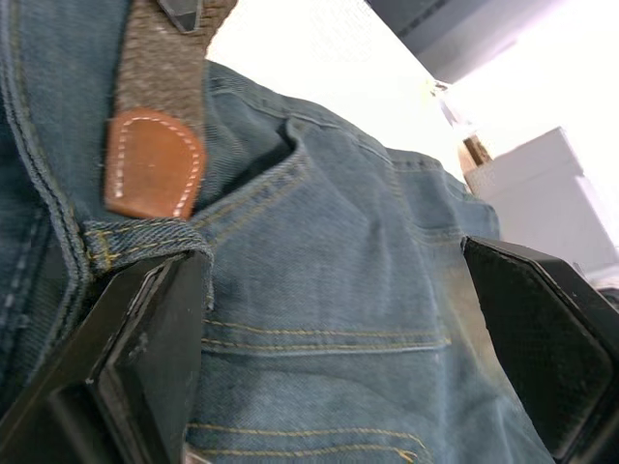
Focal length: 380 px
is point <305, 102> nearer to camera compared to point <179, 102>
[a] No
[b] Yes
[a] No
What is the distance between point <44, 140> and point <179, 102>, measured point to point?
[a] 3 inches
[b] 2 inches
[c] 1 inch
[b] 2 inches
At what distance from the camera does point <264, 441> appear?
4 inches
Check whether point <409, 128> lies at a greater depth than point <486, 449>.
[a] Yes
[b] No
[a] Yes
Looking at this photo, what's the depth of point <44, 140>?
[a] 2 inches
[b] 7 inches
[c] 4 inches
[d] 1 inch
[c] 4 inches
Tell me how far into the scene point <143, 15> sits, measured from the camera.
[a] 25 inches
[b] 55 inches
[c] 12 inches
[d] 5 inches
[d] 5 inches
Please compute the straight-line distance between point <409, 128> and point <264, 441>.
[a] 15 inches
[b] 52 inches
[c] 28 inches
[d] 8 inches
[a] 15 inches
